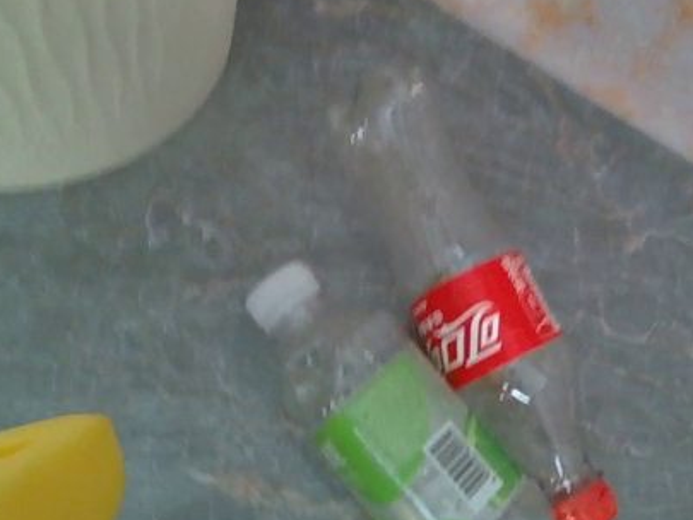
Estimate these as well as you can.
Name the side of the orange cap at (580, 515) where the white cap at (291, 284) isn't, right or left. Right
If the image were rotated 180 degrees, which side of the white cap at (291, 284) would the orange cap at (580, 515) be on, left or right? Left
